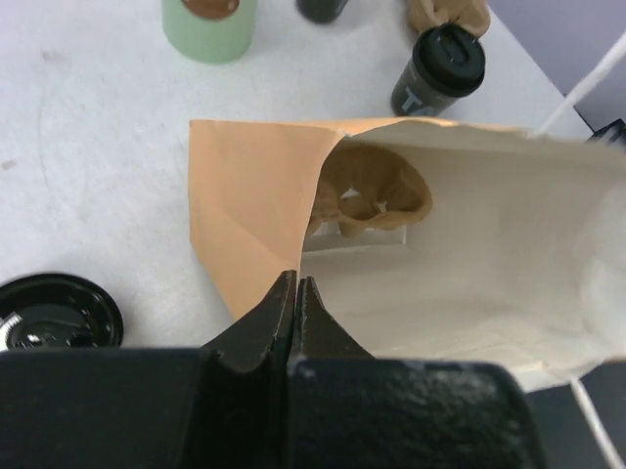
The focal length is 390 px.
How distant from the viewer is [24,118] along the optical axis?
1.231ft

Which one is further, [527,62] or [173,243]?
[527,62]

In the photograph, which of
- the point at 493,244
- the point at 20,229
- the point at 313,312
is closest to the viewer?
the point at 313,312

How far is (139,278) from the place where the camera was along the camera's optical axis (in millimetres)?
364

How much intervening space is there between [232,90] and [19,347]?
13.05 inches

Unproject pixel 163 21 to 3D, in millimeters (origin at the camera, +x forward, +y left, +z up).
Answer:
(429, 166, 246)

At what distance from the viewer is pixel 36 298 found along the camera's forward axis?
0.868ft

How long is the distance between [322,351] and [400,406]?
0.155 ft

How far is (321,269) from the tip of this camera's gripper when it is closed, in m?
0.20

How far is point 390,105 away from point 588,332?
1.197 ft

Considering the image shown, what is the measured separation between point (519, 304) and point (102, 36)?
49.4cm

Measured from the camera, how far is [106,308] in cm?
28.0

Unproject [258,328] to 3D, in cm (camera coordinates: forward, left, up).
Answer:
(9.0, 1.2, -2.1)

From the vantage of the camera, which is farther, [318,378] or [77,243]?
[77,243]

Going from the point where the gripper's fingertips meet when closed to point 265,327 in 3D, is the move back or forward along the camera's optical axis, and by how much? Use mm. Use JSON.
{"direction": "back", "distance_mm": 59}

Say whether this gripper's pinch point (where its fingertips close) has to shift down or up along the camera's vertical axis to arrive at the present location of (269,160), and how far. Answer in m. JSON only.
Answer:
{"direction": "up", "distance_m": 0.051}

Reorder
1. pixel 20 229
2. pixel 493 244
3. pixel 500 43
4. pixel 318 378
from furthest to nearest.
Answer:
1. pixel 500 43
2. pixel 20 229
3. pixel 493 244
4. pixel 318 378

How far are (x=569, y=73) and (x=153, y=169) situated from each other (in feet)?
2.19

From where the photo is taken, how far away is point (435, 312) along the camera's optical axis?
311 mm

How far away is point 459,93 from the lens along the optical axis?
0.42 meters

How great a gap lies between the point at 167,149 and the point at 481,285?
0.33 meters

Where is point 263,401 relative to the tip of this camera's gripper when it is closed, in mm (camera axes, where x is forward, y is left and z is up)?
(-98, 1, -5)

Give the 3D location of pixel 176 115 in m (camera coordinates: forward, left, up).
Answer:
(0.421, 0.148, 0.135)

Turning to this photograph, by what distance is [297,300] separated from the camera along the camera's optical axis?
0.11 metres

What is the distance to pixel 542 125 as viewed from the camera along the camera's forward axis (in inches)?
22.92

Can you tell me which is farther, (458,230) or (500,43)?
(500,43)

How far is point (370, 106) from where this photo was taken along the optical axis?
1.638 feet
